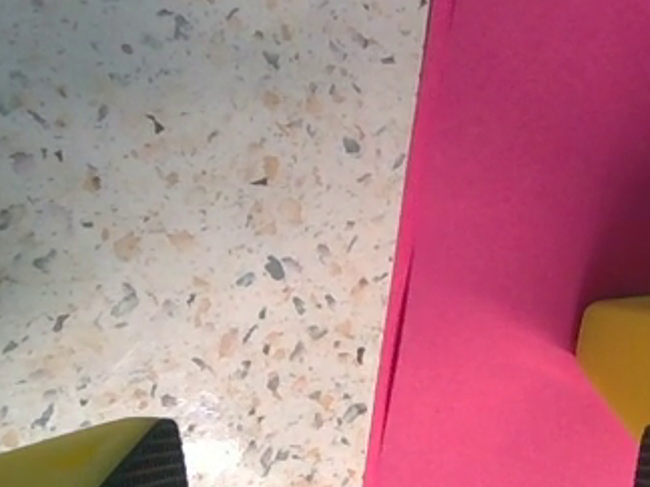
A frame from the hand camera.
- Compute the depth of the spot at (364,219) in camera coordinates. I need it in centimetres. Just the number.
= 15.0
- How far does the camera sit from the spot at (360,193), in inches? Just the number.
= 5.8
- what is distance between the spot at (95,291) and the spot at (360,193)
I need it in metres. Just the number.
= 0.052
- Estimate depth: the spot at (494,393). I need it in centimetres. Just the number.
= 17.2
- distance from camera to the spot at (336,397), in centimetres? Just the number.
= 15.6
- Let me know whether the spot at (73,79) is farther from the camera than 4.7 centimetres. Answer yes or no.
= Yes.
